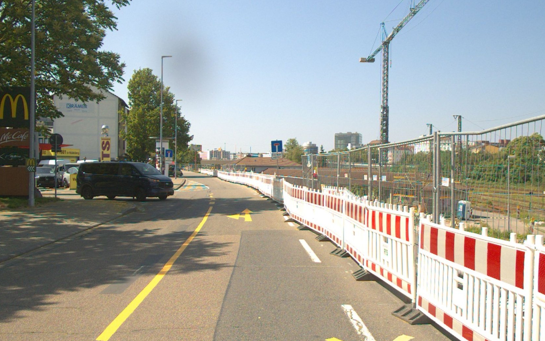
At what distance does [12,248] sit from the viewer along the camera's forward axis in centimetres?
1102

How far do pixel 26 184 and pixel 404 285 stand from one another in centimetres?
1915

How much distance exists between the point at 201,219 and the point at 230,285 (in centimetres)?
1055

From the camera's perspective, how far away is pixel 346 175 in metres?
12.5

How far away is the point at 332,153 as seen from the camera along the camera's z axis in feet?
46.4

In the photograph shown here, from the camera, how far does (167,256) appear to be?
9930 millimetres

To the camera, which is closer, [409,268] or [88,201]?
[409,268]

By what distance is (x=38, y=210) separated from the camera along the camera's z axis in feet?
62.6

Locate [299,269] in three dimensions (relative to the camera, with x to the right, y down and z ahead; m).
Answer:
(0.43, 1.50, 8.43)

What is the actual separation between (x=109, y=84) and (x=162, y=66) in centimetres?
1732

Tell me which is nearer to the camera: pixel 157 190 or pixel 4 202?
pixel 4 202

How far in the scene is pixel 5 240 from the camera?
12.1 meters

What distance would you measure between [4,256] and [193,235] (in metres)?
4.47

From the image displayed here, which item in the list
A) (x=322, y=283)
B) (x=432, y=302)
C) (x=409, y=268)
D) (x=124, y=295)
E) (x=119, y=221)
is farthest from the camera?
(x=119, y=221)

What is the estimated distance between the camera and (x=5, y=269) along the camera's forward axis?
9.06 metres

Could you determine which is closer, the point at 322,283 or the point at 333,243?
the point at 322,283

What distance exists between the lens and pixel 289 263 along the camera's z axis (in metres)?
8.94

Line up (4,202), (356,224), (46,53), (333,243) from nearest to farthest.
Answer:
(356,224) < (333,243) < (4,202) < (46,53)

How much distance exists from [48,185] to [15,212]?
2407cm

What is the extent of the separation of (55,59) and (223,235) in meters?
15.6

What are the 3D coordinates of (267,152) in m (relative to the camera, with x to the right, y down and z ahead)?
(-0.27, -0.93, 28.49)

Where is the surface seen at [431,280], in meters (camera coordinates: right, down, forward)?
(1.64, 1.08, 5.44)

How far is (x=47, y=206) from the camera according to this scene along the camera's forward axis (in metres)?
21.2
